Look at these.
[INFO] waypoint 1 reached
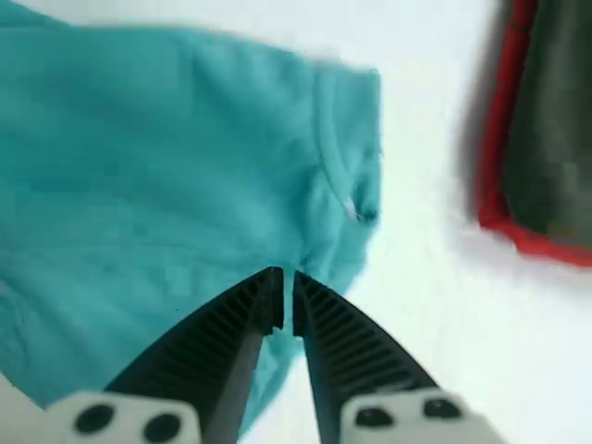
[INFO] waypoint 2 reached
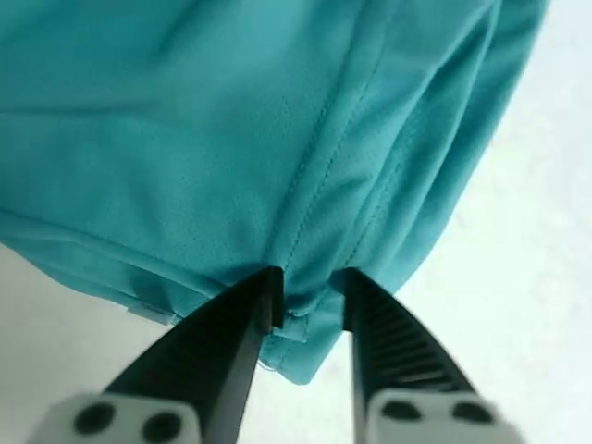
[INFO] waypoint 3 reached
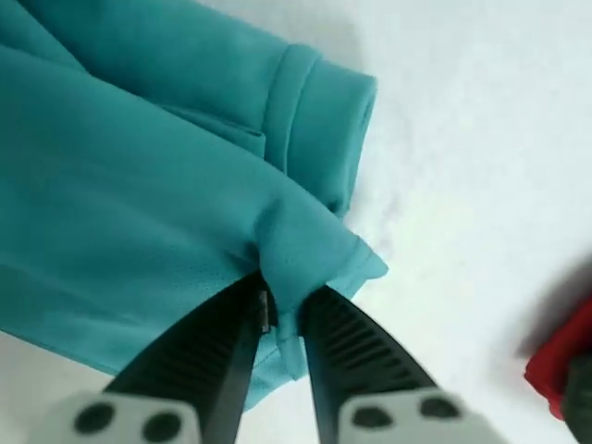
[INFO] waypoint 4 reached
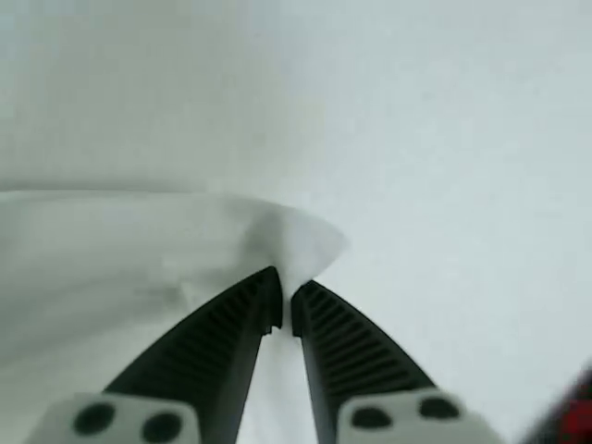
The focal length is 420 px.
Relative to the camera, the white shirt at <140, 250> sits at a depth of 15.3 cm.
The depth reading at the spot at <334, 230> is 17.0 cm.
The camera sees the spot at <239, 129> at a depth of 16.0 cm.
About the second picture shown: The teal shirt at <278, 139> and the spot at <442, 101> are 5.3 cm apart.
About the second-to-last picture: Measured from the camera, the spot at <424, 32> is 12.0 cm away.
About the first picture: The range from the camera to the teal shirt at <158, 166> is 18.4 cm.
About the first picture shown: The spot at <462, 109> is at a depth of 20.1 cm.
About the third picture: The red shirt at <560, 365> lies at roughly 16.0 cm from the camera.
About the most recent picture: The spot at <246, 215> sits 15.6 cm from the camera.
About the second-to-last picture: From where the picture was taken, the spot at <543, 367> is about 16.5 cm away.
